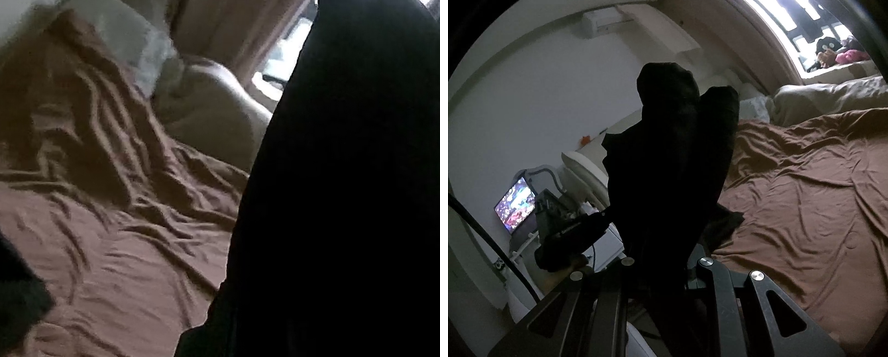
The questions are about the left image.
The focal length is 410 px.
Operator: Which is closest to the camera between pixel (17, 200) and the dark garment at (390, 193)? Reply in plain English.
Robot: Checking pixel (17, 200) against the dark garment at (390, 193), the one with less depth is the dark garment at (390, 193).
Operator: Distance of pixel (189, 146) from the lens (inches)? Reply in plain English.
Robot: From the viewpoint of this photo, pixel (189, 146) is 44.5 in away.
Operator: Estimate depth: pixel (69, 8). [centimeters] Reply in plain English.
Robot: Seen from the camera, pixel (69, 8) lies at a depth of 97.6 cm.
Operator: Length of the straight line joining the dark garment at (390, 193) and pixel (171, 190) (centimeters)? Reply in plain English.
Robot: The straight-line distance between the dark garment at (390, 193) and pixel (171, 190) is 85.3 cm.
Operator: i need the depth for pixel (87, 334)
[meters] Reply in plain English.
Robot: The distance from the camera to pixel (87, 334) is 0.497 m.
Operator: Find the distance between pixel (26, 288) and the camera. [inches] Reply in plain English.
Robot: The distance between the lens and pixel (26, 288) is 17.6 in.
